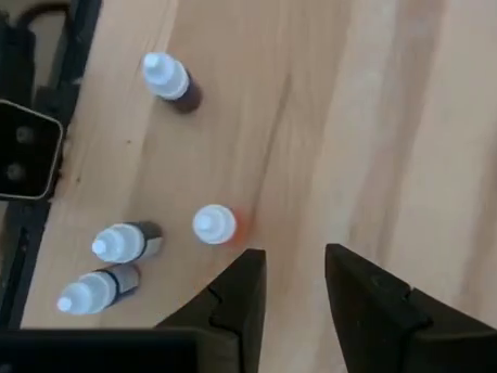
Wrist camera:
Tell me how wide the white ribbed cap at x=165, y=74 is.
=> 0.9 inches
